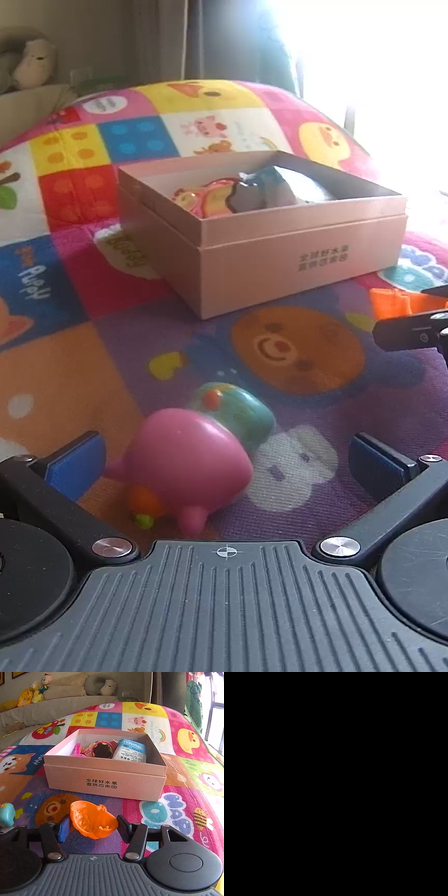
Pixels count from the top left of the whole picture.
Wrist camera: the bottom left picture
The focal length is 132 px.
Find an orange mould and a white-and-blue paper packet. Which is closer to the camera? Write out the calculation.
Orange mould: pixel (93, 822), depth ≈ 12.2 cm
White-and-blue paper packet: pixel (130, 751), depth ≈ 24.2 cm
Comparison: 12.2 < 24.2
Closer to the camera: orange mould
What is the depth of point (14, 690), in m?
1.250
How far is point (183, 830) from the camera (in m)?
0.156
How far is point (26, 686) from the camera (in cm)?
120.0
